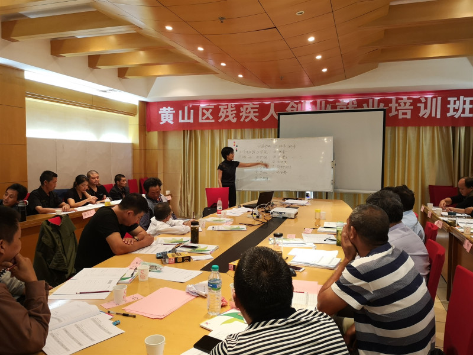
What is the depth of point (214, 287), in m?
1.71
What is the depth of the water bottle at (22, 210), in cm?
390.2
